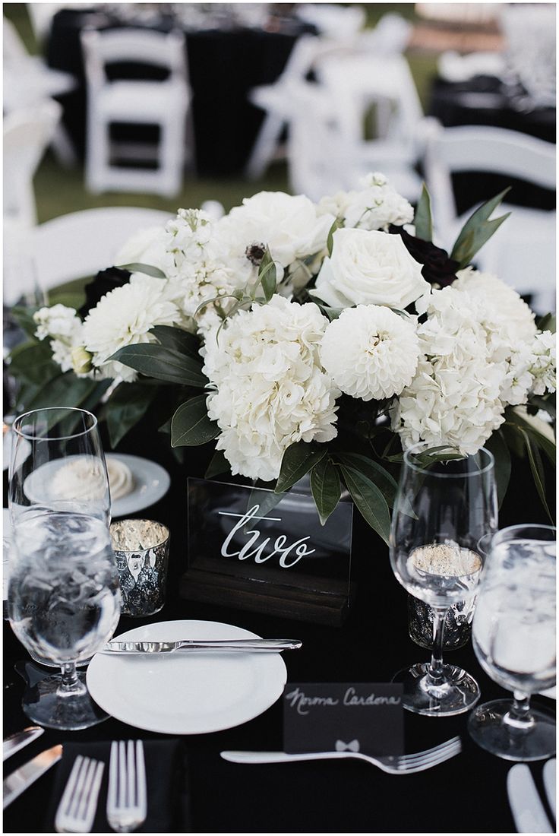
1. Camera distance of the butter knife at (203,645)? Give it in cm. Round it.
113
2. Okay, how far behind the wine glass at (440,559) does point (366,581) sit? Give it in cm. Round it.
21
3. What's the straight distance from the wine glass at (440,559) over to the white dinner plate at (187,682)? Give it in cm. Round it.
23
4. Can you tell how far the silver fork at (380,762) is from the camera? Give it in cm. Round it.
103
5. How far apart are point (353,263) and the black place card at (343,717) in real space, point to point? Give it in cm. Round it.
39
